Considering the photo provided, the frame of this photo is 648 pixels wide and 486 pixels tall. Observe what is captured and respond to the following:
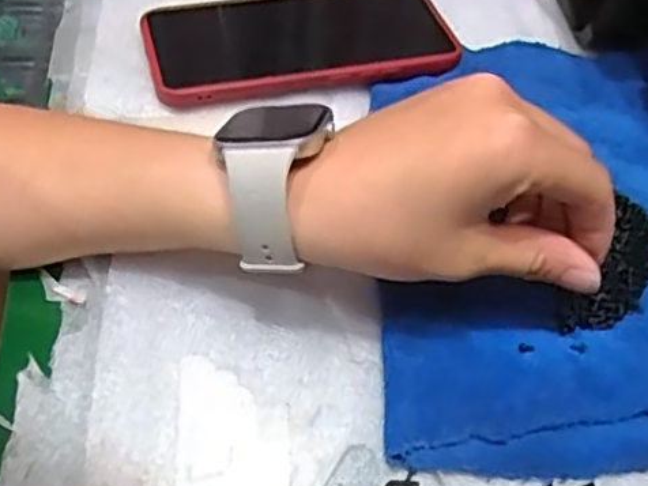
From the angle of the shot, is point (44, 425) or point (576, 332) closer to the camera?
point (44, 425)

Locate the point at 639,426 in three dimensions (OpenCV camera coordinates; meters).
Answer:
(0.119, 0.069, 0.303)

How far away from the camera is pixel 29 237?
1.020 ft

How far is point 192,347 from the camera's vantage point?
12.18 inches

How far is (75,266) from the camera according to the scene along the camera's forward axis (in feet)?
1.11

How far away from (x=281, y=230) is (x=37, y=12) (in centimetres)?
72.5

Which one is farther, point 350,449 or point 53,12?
point 53,12

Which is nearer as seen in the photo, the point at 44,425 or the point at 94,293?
the point at 44,425

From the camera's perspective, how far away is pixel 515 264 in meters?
0.29

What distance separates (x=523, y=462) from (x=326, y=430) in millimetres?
73

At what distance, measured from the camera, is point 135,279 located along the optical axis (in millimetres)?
327

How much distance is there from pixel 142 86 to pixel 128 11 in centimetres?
6.6

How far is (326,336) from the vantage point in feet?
1.07

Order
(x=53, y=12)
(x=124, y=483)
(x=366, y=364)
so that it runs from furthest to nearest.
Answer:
1. (x=53, y=12)
2. (x=366, y=364)
3. (x=124, y=483)

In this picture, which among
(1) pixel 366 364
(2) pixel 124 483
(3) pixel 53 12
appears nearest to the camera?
(2) pixel 124 483

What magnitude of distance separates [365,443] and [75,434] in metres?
0.11

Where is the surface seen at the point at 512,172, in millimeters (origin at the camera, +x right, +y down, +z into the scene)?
(61, -23, 260)

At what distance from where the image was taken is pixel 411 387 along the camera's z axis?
310mm

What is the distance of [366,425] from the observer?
0.30 meters

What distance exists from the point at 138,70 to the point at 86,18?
2.29 inches

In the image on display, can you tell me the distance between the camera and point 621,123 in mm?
415

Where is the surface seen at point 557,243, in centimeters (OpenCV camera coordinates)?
(8.6, 0.0, 29.4)

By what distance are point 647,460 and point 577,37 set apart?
0.27m
